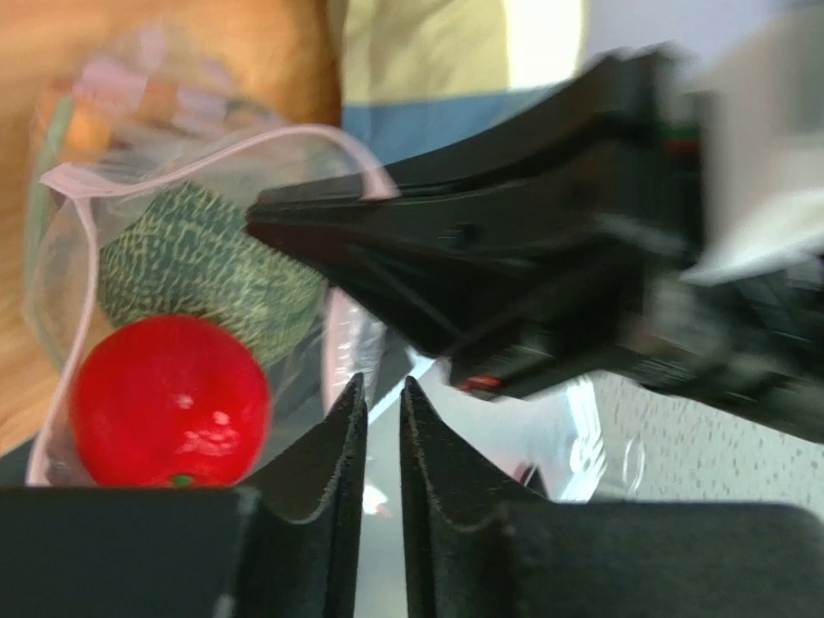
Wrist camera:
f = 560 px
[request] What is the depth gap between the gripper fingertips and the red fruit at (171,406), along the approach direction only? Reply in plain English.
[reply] The forward offset of the red fruit at (171,406) from the gripper's fingertips along the tool axis is 23 millimetres.
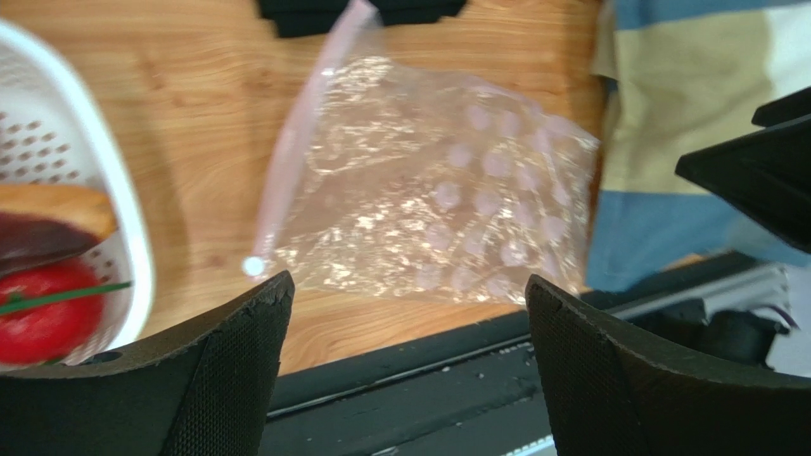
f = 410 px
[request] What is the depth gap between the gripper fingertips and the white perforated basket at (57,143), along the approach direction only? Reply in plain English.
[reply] The forward offset of the white perforated basket at (57,143) from the gripper's fingertips along the tool axis is 174 millimetres.
